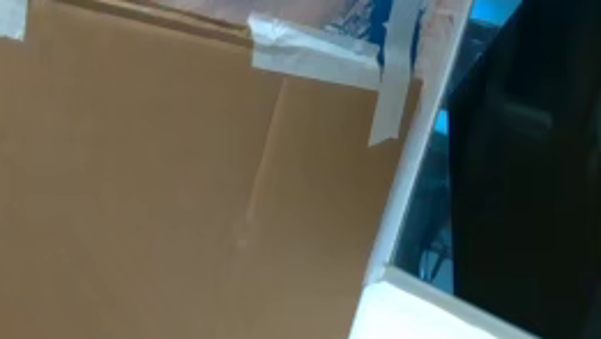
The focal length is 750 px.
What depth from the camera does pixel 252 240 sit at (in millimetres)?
718

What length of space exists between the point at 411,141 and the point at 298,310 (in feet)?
0.759

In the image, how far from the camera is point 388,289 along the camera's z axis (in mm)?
875

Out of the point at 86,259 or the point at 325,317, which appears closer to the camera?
the point at 86,259

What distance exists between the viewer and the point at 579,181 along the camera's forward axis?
2.514 feet

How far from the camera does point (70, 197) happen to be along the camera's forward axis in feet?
1.846

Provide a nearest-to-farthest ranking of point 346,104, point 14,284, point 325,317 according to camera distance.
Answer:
point 14,284
point 346,104
point 325,317

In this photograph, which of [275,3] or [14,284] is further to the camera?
[275,3]

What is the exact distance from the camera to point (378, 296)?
0.882 m

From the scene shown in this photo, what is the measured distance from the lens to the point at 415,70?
0.825 m

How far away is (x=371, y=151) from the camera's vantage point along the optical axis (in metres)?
0.811

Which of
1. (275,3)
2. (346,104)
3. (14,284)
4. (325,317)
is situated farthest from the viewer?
(325,317)

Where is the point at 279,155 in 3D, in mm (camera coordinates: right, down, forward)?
(-17, -13, 710)

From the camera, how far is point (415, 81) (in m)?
0.831

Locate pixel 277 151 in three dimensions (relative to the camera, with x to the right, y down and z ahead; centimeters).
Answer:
(-1.9, -1.7, 70.5)

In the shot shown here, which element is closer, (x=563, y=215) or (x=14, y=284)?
(x=14, y=284)

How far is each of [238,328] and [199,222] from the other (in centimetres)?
13.9

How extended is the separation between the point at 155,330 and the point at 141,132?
7.31 inches

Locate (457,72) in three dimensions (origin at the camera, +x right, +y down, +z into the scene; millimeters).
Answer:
(187, -114, 875)

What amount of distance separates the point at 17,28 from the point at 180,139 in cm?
16.4

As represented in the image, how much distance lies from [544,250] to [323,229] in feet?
0.783

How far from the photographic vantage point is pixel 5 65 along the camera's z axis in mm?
498

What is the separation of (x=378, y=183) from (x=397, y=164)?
35 mm
